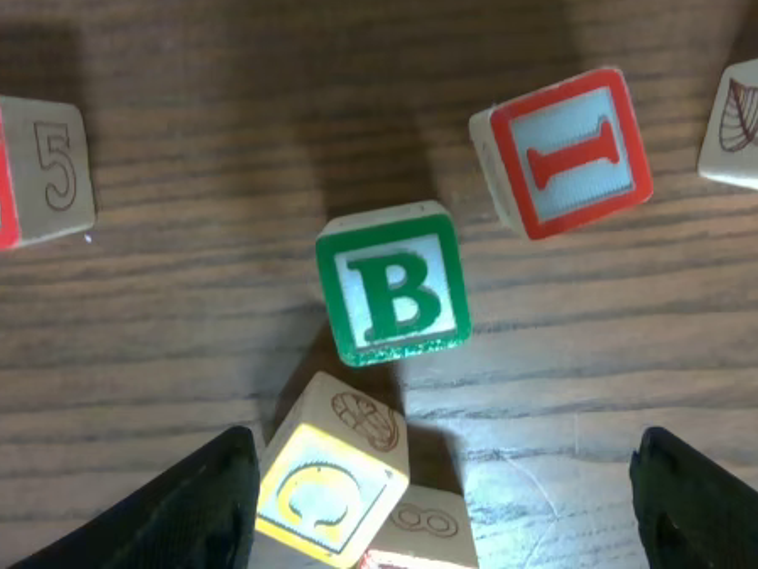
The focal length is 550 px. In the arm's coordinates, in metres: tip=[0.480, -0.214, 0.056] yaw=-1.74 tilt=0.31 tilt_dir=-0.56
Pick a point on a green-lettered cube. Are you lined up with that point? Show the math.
Green-lettered cube: at (390, 270)
Spot straight below the gripper: (412, 351)
Gap right in the image ≈ -0.007 m
Gap up in the image ≈ 0.028 m
Image right, in the arm's axes = (cos(yaw), sin(yaw)) = (cos(-1.74), sin(-1.74)) = (-0.168, -0.986)
Image up, in the arm's axes = (-sin(yaw), cos(yaw)) = (0.986, -0.168)
Move = gap right * image right + gap up * image up = -0.007 * (-0.168, -0.986) + 0.028 * (0.986, -0.168) = (0.029, 0.002) m
Target = tip + move = (0.480, -0.214) + (0.029, 0.002) = (0.509, -0.212) m
Length of the move = sqrt(0.029^2 + 0.002^2) = 0.029 m
Lined up (within 0.02 m)? 0.029 >= 0.02, so no
